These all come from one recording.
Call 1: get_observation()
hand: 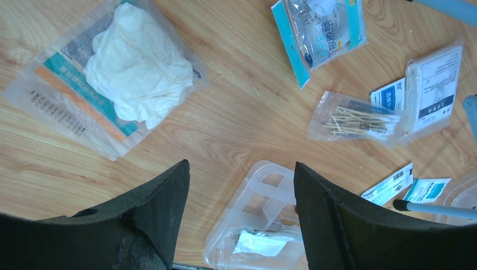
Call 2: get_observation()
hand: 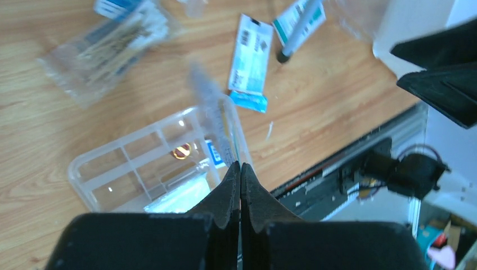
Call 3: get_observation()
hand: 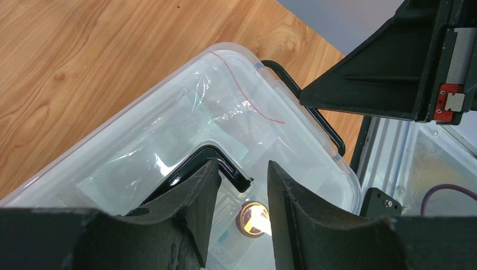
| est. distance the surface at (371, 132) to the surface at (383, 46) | 11.3 inches |
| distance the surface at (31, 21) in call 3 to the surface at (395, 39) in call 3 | 12.7 inches |
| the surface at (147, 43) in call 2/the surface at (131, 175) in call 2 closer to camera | the surface at (147, 43) in call 2 |
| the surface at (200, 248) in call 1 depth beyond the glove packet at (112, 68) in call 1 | 5.2 inches |
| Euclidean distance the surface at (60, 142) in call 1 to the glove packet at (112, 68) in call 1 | 3.2 inches |
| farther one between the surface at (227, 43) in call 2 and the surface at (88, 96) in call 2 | the surface at (227, 43) in call 2 |
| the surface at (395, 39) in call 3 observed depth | 6.1 inches |
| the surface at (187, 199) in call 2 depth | 13.4 inches |
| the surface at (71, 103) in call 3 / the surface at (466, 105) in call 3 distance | 12.1 inches |
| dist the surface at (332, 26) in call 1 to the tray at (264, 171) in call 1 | 6.3 inches |
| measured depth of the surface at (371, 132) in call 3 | 16.1 inches |
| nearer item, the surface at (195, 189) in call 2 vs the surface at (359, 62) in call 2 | the surface at (195, 189) in call 2 |
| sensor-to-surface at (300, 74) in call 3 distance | 14.1 inches |
